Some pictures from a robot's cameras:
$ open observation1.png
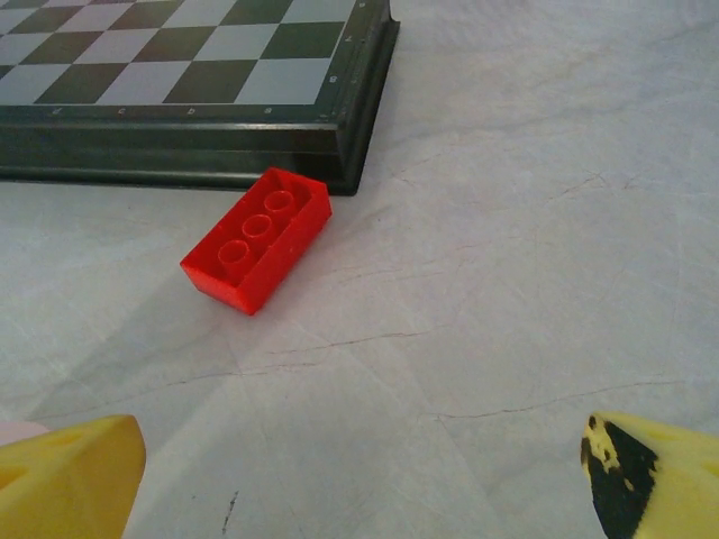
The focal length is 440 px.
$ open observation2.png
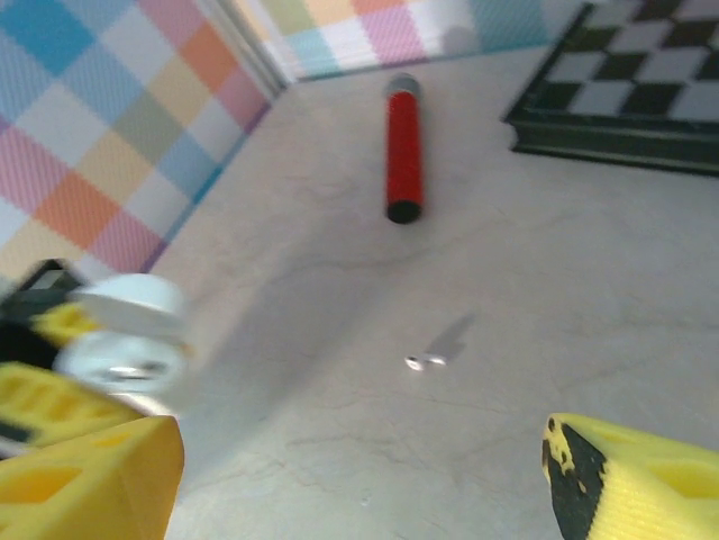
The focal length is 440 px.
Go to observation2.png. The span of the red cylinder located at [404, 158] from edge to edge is 39 millimetres.
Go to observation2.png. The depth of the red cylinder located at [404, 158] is 487 millimetres.
